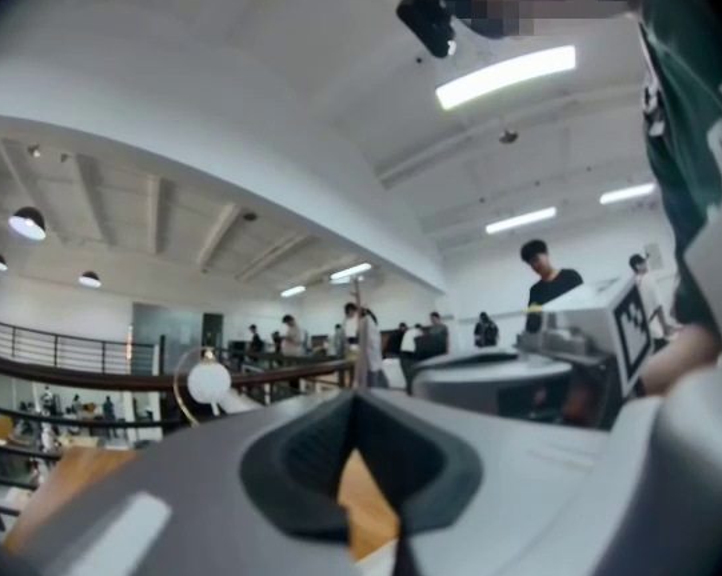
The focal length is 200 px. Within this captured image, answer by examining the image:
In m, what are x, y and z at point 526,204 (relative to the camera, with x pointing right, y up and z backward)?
(3.304, 1.666, -3.235)

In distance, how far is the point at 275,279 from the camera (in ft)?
21.227

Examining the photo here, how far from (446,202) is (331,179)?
2514mm

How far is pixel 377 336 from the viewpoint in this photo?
1344mm

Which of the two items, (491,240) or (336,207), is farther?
(491,240)

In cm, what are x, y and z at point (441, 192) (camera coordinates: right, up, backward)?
(141.1, 167.5, -323.6)

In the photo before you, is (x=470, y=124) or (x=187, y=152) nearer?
(x=187, y=152)

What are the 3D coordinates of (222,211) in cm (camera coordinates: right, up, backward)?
(-268.3, 151.2, -329.6)

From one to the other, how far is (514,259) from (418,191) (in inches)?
113.17

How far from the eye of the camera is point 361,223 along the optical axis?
7.040 feet

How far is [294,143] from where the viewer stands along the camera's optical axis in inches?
61.27

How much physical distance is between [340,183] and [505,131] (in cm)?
175.3

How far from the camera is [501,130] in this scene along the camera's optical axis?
194.1cm

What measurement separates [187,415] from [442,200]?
13.676ft

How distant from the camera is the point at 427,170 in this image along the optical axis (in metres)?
2.519

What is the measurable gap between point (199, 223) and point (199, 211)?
0.431m

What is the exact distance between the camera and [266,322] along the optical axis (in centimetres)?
589.0

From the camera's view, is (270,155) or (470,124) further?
(470,124)

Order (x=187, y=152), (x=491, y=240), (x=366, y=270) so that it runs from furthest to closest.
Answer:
(x=366, y=270), (x=491, y=240), (x=187, y=152)

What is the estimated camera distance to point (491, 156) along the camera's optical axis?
2.419m

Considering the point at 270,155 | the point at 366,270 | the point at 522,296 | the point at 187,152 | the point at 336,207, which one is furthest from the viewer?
the point at 366,270

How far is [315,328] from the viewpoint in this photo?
5865 millimetres

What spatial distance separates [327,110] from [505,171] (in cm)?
283.4
